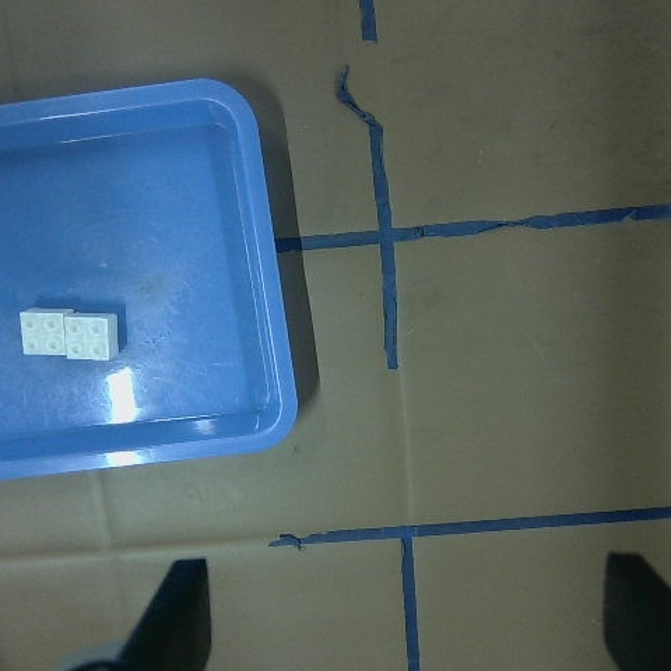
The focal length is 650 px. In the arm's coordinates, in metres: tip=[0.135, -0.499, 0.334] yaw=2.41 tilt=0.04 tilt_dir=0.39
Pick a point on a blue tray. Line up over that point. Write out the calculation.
Blue tray: at (111, 201)
Where the gripper would land: (379, 346)
Offset right in the picture ≈ -0.194 m
Offset up in the picture ≈ 0.112 m
Picture right, in the arm's axes = (cos(yaw), sin(yaw)) = (cos(2.41), sin(2.41)) = (-0.744, 0.668)
Picture up, in the arm's axes = (-sin(yaw), cos(yaw)) = (-0.668, -0.744)
Move = offset right × picture right + offset up × picture up = -0.194 × (-0.744, 0.668) + 0.112 × (-0.668, -0.744) = (0.070, -0.213) m
New position = tip + move = (0.135, -0.499) + (0.070, -0.213) = (0.205, -0.712) m
Distance to move = √(0.070² + (-0.213)²) = 0.224 m
Lined up before moving (within 0.02 m)? 0.224 ≥ 0.02, so no
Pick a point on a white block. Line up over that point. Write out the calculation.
White block: at (92, 338)
Where the gripper would land: (379, 346)
Offset right in the picture ≈ -0.210 m
Offset up in the picture ≈ 0.013 m
Picture right, in the arm's axes = (cos(yaw), sin(yaw)) = (cos(2.41), sin(2.41)) = (-0.744, 0.668)
Picture up, in the arm's axes = (-sin(yaw), cos(yaw)) = (-0.668, -0.744)
Move = offset right × picture right + offset up × picture up = -0.210 × (-0.744, 0.668) + 0.013 × (-0.668, -0.744) = (0.148, -0.150) m
New position = tip + move = (0.135, -0.499) + (0.148, -0.150) = (0.283, -0.649) m
Distance to move = √(0.148² + (-0.150)²) = 0.211 m
Lined up before moving (within 0.02 m)? 0.211 ≥ 0.02, so no
